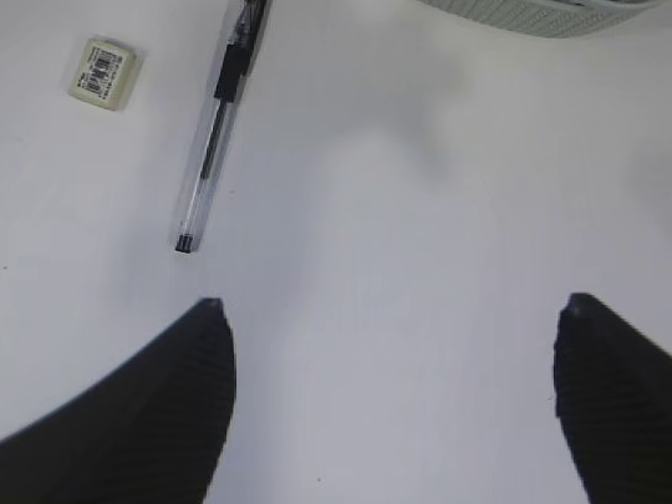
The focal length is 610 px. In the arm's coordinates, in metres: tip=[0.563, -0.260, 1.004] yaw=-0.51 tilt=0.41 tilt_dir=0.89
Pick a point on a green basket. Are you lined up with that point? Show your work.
Green basket: pixel (520, 4)
Going straight down, the gripper lands at: (357, 224)
Offset right in the image ≈ 0.074 m
Offset up in the image ≈ 0.104 m
Image right, in the arm's axes = (cos(yaw), sin(yaw)) = (cos(-0.51), sin(-0.51)) = (0.873, -0.488)
Image up, in the arm's axes = (-sin(yaw), cos(yaw)) = (0.488, 0.873)
Move = offset right × image right + offset up × image up = 0.074 × (0.873, -0.488) + 0.104 × (0.488, 0.873) = (0.115, 0.055) m
Target = tip + move = (0.563, -0.260) + (0.115, 0.055) = (0.678, -0.205) m
Length of the move = √(0.115² + 0.055²) = 0.127 m
Lined up (within 0.02 m)? 0.127 ≥ 0.02, so no
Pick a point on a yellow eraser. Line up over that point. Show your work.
Yellow eraser: pixel (101, 74)
Going straight down, the gripper lands at: (357, 224)
Offset right in the image ≈ -0.130 m
Offset up in the image ≈ 0.080 m
Image right, in the arm's axes = (cos(yaw), sin(yaw)) = (cos(-0.51), sin(-0.51)) = (0.873, -0.488)
Image up, in the arm's axes = (-sin(yaw), cos(yaw)) = (0.488, 0.873)
Move = offset right × image right + offset up × image up = -0.130 × (0.873, -0.488) + 0.080 × (0.488, 0.873) = (-0.074, 0.133) m
Target = tip + move = (0.563, -0.260) + (-0.074, 0.133) = (0.489, -0.127) m
Length of the move = √((-0.074)² + 0.133²) = 0.152 m
Lined up already (within 0.02 m)? 0.152 ≥ 0.02, so no
